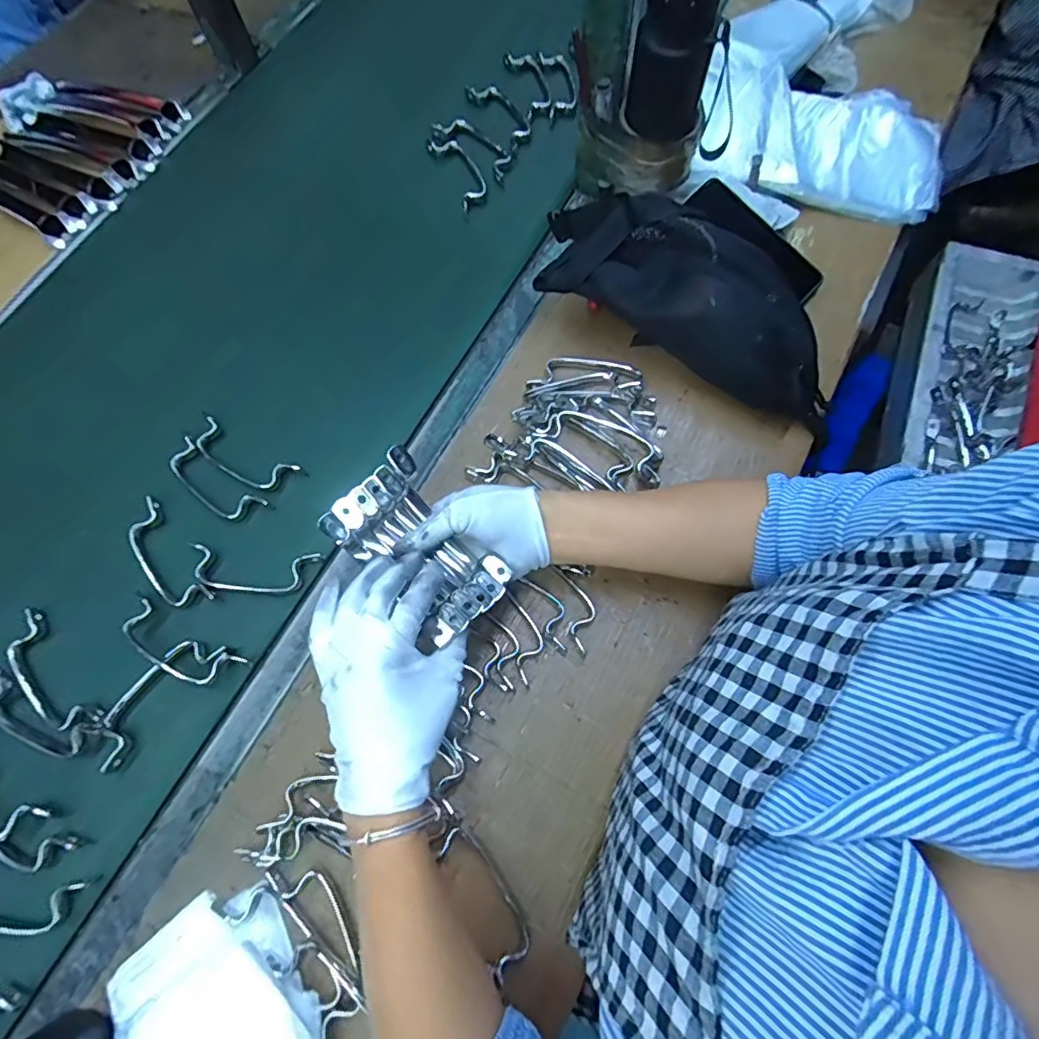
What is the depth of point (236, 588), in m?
0.496
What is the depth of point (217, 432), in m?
0.541
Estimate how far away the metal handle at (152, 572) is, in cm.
51.1
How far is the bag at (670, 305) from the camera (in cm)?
53.7
